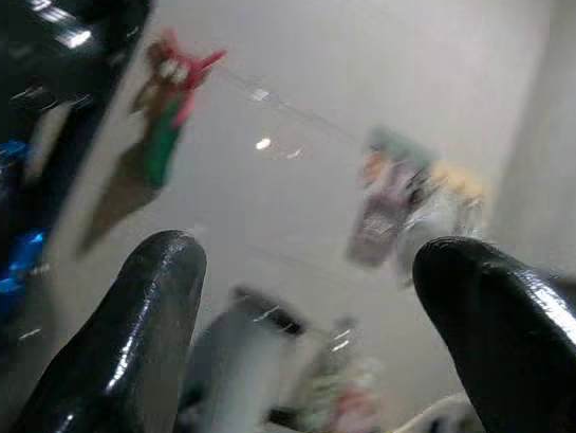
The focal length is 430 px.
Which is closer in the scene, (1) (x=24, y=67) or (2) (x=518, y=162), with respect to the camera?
(1) (x=24, y=67)

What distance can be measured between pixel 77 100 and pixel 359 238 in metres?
0.647

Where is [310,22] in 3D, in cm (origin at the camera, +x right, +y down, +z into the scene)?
(4.4, -39.2, 86.9)

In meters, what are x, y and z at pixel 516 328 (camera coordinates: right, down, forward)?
(0.037, 0.018, 0.070)

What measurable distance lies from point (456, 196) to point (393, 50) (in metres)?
0.357

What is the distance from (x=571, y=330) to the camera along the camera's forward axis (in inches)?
2.51

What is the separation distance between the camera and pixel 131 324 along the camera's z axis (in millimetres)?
63

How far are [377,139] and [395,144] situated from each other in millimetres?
46

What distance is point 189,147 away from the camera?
0.785 meters

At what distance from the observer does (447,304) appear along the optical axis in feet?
0.307

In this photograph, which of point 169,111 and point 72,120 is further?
point 169,111

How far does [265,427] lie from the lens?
0.783 m

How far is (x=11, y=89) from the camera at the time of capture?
33.1 centimetres

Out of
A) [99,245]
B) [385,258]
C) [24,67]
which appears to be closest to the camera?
[24,67]

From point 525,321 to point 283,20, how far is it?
2.894ft

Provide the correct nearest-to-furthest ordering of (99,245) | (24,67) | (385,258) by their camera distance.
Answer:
(24,67)
(99,245)
(385,258)

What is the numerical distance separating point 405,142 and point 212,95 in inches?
16.88

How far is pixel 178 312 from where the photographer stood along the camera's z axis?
0.265 ft

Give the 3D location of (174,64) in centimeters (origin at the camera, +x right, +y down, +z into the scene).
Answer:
(-20.0, -26.7, 74.7)

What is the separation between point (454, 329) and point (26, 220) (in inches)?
14.50

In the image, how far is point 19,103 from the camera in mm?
335

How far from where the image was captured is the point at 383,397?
925 mm

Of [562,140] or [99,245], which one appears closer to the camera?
[99,245]
